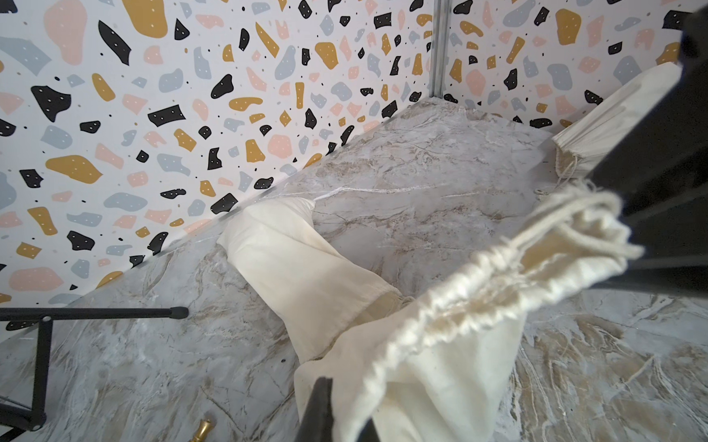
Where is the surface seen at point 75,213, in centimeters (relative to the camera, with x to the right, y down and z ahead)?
(-45.5, -1.1, 41.7)

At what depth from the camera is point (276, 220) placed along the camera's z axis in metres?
0.398

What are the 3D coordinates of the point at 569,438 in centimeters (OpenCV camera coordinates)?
(21.3, 20.3, 27.1)

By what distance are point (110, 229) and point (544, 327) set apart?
687 mm

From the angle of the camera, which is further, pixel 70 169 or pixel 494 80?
pixel 494 80

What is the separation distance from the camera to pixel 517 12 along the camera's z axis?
0.608 metres

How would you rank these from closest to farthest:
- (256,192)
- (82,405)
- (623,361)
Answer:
(623,361) < (82,405) < (256,192)

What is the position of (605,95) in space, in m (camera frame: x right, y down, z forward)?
(0.480, -0.225, 0.564)

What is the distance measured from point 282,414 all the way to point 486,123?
2.223 feet

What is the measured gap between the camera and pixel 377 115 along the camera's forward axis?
0.739m

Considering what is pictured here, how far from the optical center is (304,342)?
0.334 metres

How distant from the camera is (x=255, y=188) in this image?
607mm

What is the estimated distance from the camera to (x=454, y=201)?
0.507 meters

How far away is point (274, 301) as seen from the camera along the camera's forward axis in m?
0.337

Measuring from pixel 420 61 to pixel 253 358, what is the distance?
75.7 cm

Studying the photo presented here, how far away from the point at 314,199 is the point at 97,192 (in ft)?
1.196

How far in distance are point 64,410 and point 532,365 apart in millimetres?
607

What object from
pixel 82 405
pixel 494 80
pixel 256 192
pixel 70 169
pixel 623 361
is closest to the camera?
pixel 623 361

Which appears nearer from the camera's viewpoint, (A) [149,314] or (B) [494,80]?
(A) [149,314]

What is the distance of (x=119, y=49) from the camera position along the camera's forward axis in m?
0.381

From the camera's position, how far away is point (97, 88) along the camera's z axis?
0.381 meters

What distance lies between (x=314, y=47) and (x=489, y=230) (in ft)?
1.532

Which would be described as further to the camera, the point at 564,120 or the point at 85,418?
the point at 564,120
